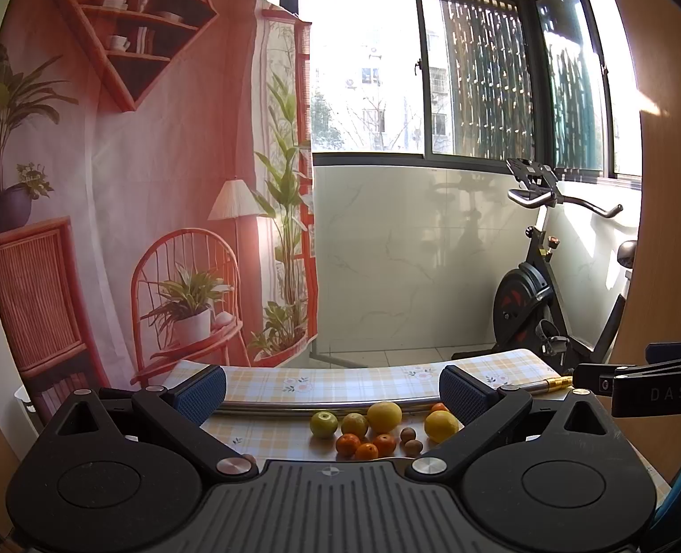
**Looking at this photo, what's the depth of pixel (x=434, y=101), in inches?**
The camera is 62 inches from pixel (x=434, y=101).

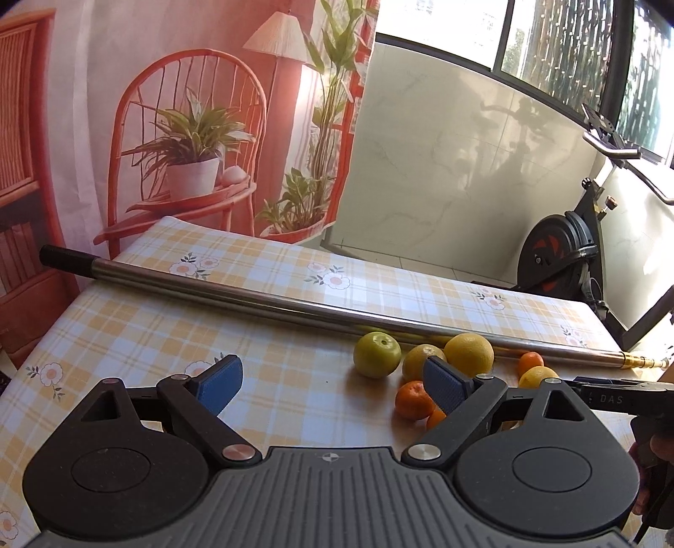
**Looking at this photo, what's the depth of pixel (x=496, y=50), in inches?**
The camera is 40 inches from pixel (x=496, y=50).

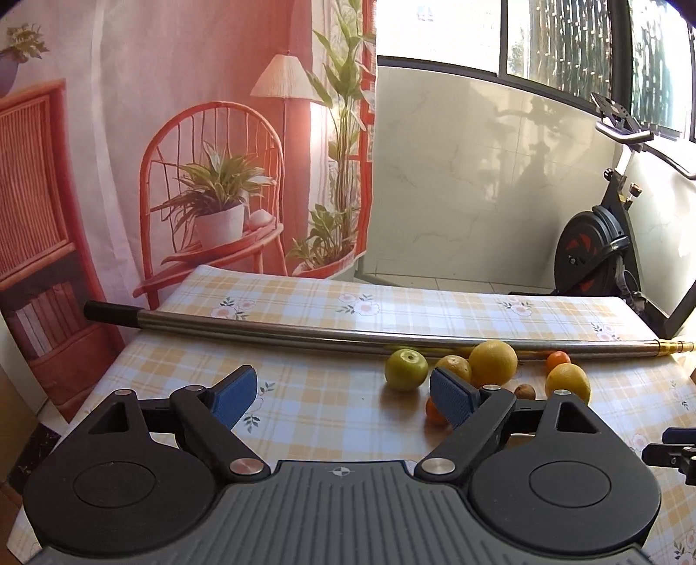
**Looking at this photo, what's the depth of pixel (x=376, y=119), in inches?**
The camera is 47 inches from pixel (x=376, y=119).

